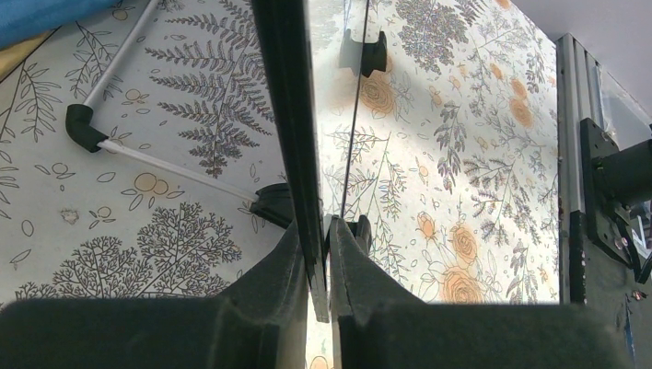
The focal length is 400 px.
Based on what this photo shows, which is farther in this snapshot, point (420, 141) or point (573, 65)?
point (573, 65)

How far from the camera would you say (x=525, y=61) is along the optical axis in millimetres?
514

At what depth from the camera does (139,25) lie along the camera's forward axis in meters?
0.231

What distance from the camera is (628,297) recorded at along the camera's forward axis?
0.393 m

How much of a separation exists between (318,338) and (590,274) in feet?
1.008

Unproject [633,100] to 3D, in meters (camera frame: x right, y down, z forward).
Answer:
(0.538, -0.147, 0.682)

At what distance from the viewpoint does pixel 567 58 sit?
0.605 meters

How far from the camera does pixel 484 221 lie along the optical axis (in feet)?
1.089

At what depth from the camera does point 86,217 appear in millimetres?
180

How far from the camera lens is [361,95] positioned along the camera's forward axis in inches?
12.40

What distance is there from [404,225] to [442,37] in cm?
24.6

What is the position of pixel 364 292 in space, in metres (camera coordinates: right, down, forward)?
(0.008, 0.022, 0.080)

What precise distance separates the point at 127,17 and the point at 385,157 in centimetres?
19.4

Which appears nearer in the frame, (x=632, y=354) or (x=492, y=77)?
(x=632, y=354)

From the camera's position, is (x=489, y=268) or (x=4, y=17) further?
(x=489, y=268)

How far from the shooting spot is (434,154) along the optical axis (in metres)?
0.333

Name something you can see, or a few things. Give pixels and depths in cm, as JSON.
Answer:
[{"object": "white rod stand", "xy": [126, 47], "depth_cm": 22.0}]

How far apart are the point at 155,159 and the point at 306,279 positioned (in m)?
0.140
